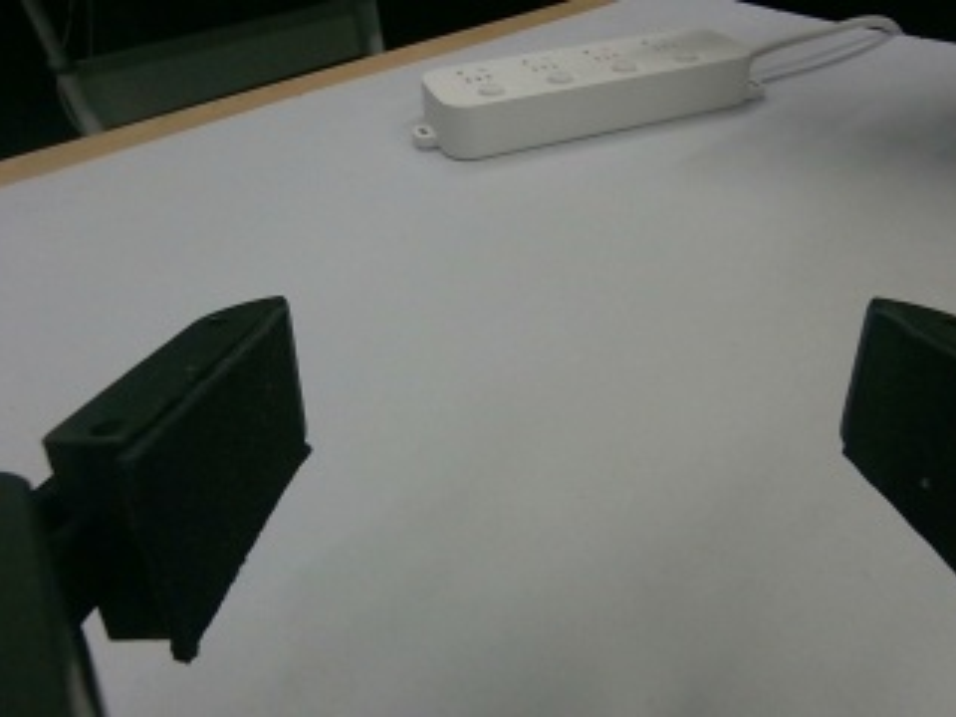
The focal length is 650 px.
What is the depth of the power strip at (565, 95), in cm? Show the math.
Physical size ≈ 20.1 cm
Edge pixels: (425, 119), (749, 64)
Apparent size = √((749 − 425)² + (119 − 64)²) = 329 px
Depth = focal length × physical size ÷ apparent size = 650 × 20.1 ÷ 329 = 39.7 cm
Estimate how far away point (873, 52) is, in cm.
48.7
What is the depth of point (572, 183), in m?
0.346
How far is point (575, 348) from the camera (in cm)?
24.6
